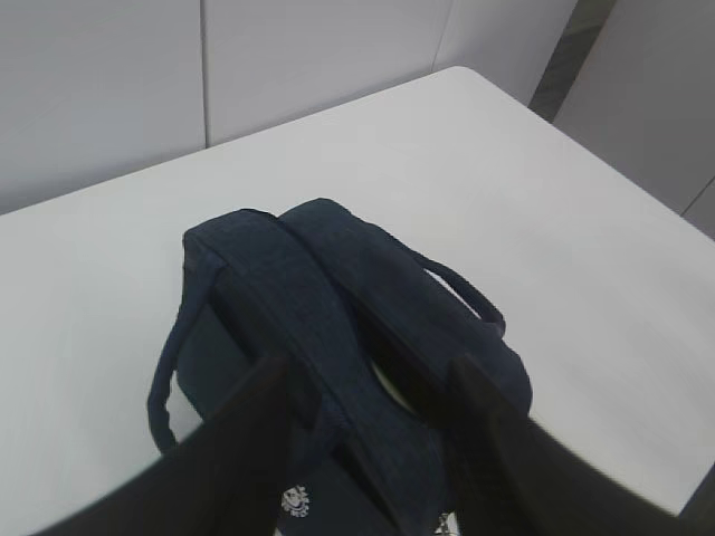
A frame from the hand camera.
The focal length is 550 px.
The point at 34,180 appears at a camera distance of 54.7 centimeters.
The camera depth at the bag near 336,303 is 31.4 centimeters.
The bag near 336,303 lies at a distance from the point at 350,414 of about 6.9 centimeters.
The distance from the point at 178,260 to the point at 34,180 is 16.5 centimeters.
When the point at 178,260 and the point at 350,414 are compared by camera distance, the farther is the point at 178,260.
Measured from the camera, the point at 491,294 is 57.1 centimeters away.
